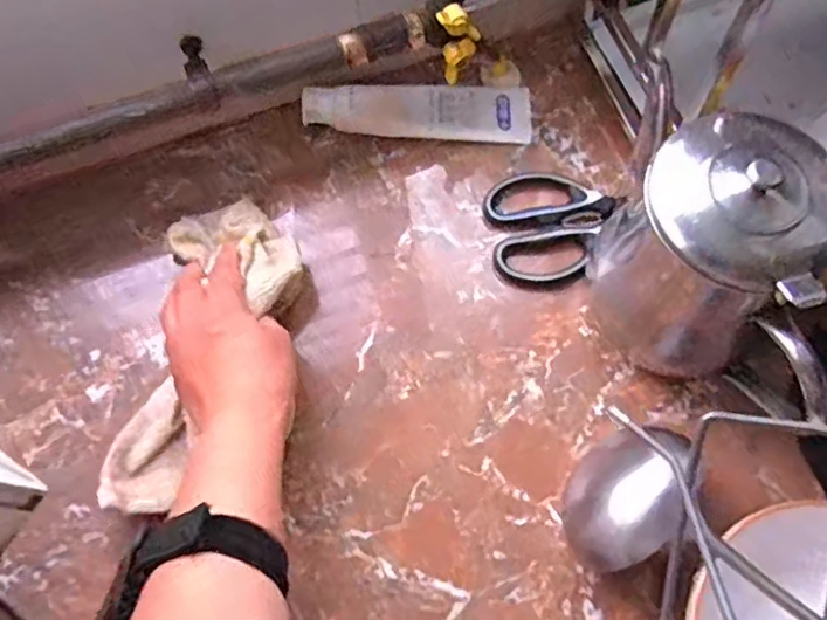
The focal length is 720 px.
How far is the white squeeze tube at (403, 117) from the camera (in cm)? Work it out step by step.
Opposite edges: (300, 107), (532, 116)
True size ≈ 18.0 cm
Size in pixels = √((532 - 300)² + (116 - 107)²) = 232 px
Distance = focal length · true size / size in pixels = 720 · 18.0 / 232 = 55.9 cm
